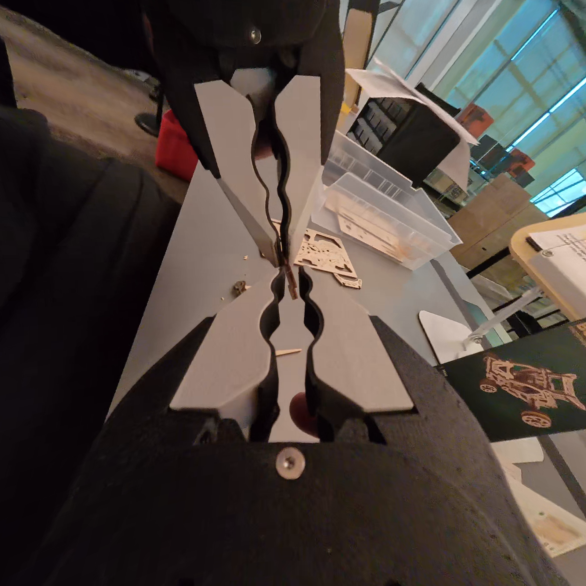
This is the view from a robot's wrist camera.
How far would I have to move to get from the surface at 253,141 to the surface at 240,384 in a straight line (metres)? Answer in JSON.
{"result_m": 0.119}

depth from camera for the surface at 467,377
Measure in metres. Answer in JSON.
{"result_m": 0.302}

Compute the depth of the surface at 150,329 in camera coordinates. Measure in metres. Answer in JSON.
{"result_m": 0.192}

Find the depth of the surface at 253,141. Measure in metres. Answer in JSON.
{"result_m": 0.127}

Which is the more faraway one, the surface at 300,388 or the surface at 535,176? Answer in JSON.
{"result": "surface at 535,176"}

